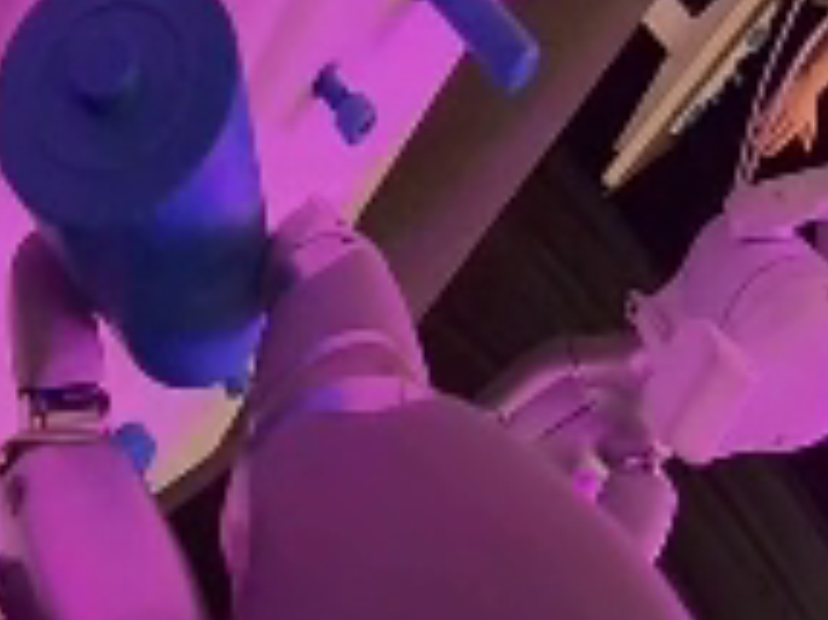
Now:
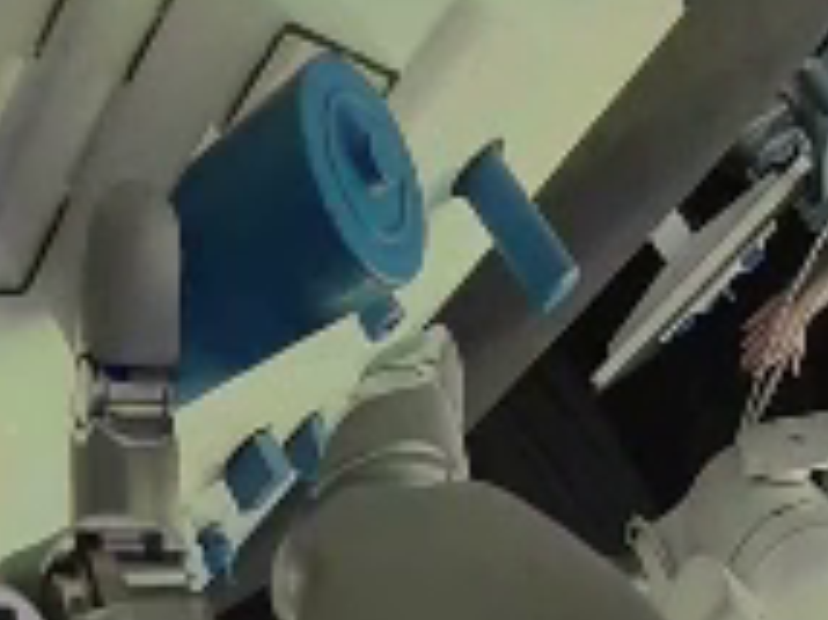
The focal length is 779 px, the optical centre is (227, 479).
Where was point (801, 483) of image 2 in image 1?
[787, 239]
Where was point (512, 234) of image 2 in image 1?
[479, 32]
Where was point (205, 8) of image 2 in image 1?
out of view
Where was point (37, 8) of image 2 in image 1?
out of view
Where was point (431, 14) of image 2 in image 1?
out of view
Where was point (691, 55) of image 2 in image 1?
out of view
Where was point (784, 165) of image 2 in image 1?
out of view
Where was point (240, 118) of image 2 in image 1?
out of view
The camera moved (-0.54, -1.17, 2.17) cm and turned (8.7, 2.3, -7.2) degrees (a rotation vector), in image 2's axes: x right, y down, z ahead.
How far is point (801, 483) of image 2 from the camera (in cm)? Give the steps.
Same point in image 1: (787, 239)
Lens distortion: too large to triangulate
Estimated depth ≈ 32.8 cm
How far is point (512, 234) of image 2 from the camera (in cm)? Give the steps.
Same point in image 1: (479, 32)
Lens distortion: too large to triangulate
Estimated depth ≈ 21.9 cm
